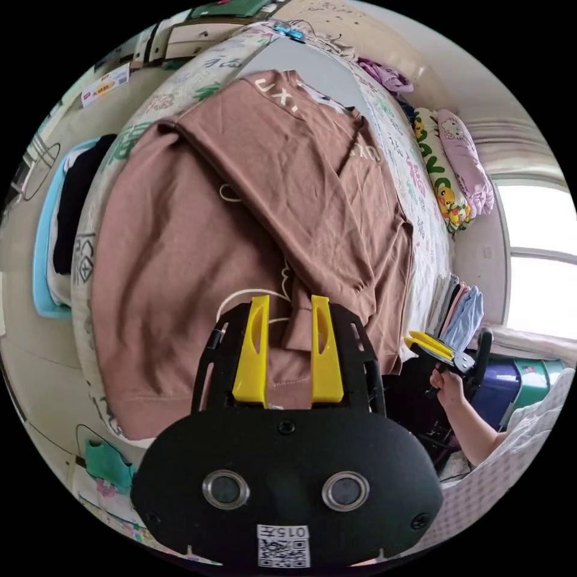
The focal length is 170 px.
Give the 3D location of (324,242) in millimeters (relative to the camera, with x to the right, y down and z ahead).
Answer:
(44, -69, 213)

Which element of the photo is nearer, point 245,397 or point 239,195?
point 245,397

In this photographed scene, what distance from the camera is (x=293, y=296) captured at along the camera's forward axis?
196mm

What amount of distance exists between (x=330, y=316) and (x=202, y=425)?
86mm

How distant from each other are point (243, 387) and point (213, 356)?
23mm

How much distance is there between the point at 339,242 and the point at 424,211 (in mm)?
589

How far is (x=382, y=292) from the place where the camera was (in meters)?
0.293

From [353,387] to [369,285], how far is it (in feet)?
0.706

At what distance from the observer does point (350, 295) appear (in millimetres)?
222

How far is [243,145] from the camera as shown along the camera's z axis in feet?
0.513

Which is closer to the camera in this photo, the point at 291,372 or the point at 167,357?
the point at 167,357

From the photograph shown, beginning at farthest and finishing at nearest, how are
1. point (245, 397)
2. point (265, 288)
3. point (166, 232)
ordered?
point (265, 288) > point (166, 232) > point (245, 397)

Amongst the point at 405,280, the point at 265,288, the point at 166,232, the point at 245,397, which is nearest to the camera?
the point at 245,397

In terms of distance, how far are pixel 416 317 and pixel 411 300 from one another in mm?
82

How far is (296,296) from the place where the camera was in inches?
7.65

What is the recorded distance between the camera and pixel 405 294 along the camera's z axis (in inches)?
14.14

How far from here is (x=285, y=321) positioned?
0.199 meters

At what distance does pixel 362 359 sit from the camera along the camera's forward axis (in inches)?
2.93

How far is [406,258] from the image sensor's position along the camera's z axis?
34.3 cm

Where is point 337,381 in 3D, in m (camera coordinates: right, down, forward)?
(0.020, 0.037, 0.065)

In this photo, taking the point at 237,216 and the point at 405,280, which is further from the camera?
the point at 405,280

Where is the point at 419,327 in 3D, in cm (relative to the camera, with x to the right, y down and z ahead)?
(41.7, 10.6, 44.9)

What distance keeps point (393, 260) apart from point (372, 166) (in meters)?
0.211
